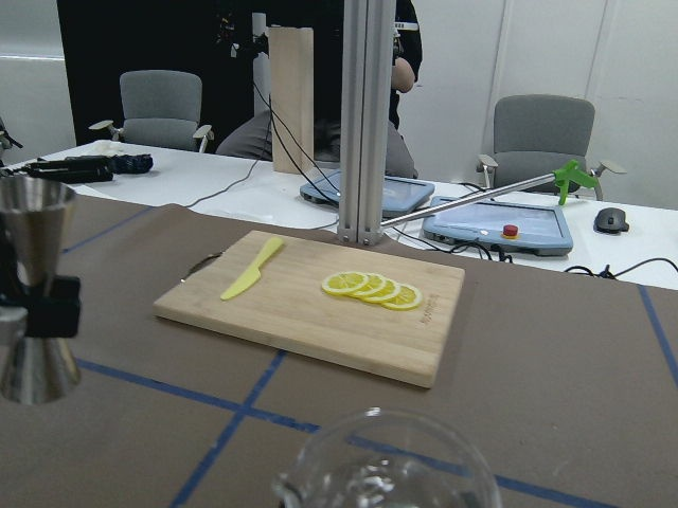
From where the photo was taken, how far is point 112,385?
0.47 metres

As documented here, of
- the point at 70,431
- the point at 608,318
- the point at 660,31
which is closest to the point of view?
the point at 70,431

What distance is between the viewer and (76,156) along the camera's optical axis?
1.51m

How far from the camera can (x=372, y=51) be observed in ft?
2.10

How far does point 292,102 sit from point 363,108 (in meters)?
0.76

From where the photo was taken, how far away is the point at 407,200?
1177mm

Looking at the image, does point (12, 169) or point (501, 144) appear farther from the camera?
point (501, 144)

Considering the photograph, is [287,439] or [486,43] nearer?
[287,439]

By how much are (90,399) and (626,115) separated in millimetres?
2527

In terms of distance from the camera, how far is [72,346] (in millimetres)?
524

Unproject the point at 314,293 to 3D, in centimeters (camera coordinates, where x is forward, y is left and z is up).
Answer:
(60.4, 3.2, -5.1)

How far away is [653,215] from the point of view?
47.85 inches

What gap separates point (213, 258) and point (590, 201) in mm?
1036

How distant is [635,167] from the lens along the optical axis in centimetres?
235.6

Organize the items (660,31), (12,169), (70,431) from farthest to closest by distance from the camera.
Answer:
(660,31) → (12,169) → (70,431)

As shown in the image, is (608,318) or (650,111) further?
(650,111)

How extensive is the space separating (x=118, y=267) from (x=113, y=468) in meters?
0.36

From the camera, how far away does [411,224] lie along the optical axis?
1.10 m

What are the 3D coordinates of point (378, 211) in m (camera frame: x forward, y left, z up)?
(0.738, -0.058, 0.062)

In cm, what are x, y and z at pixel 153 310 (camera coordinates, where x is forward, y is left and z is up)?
(58.7, 22.4, -7.0)

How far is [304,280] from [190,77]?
7.613 ft

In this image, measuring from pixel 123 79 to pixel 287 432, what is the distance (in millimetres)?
2687

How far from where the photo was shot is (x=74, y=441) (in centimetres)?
40.9
